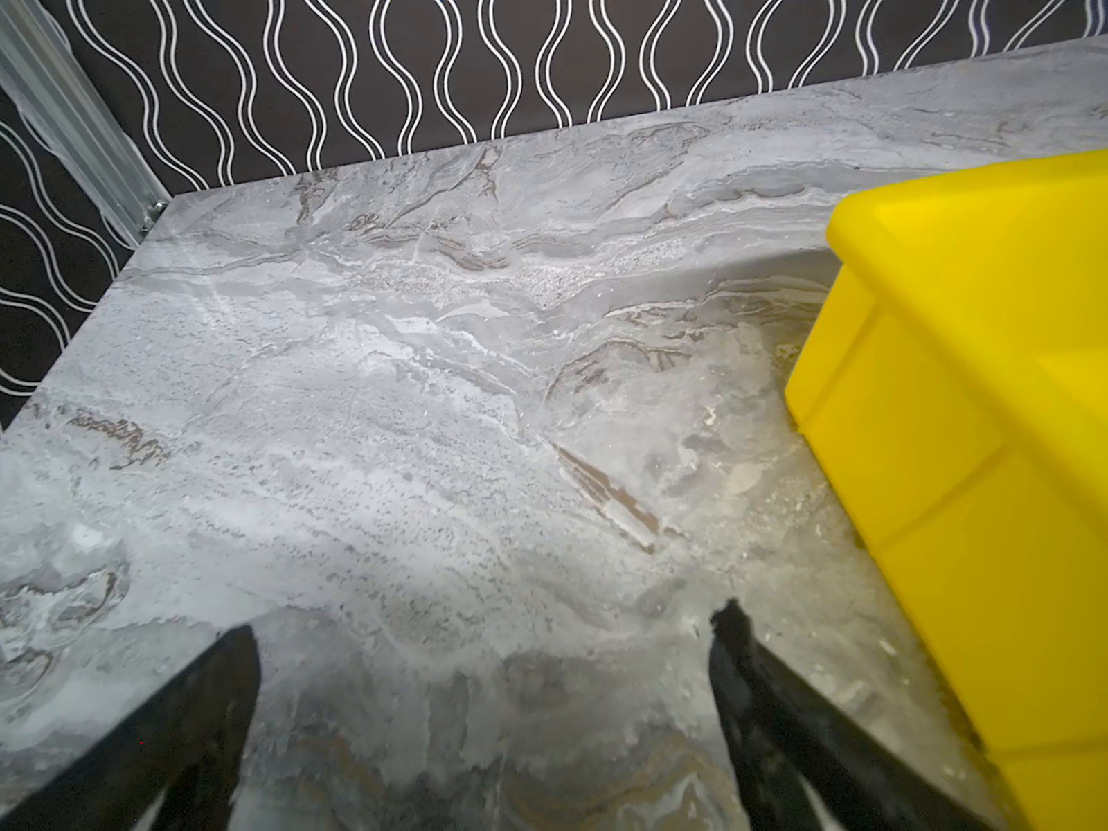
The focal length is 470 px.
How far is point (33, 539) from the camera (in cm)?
20.6
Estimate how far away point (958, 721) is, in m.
0.122
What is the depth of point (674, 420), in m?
0.193
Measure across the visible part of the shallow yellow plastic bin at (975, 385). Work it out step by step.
Actual size ≈ 13.9 cm
Opposite edges: (974, 170), (974, 723)
Apparent size = 723 - 170 = 553 px
